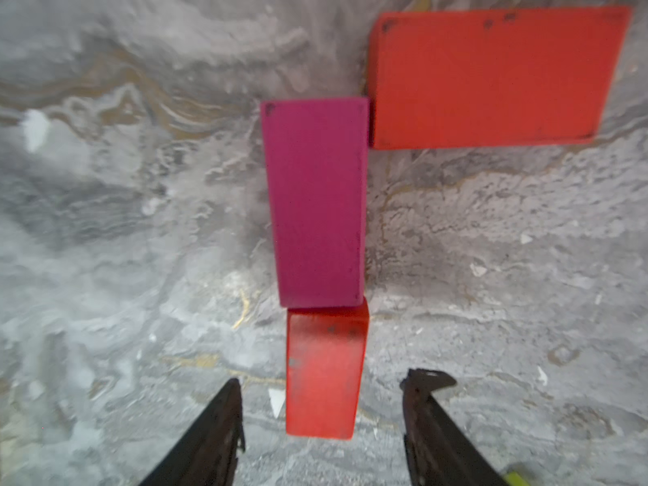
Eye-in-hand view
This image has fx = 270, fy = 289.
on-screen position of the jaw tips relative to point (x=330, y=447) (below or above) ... above
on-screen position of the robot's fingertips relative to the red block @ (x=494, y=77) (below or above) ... below
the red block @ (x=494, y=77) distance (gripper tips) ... 10.1 centimetres
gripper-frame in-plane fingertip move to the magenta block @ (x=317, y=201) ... 0.3 centimetres to the left, 6.2 centimetres up
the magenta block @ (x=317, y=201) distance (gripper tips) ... 6.3 centimetres
